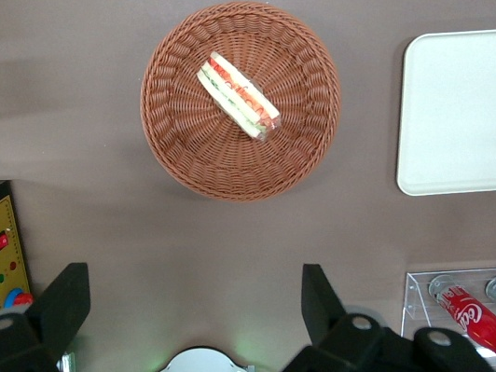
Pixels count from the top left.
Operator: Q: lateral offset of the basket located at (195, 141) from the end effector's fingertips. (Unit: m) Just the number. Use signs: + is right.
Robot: -0.034
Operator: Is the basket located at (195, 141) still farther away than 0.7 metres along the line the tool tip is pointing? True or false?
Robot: false
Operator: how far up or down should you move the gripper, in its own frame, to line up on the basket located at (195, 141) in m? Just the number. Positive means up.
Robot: 0.001
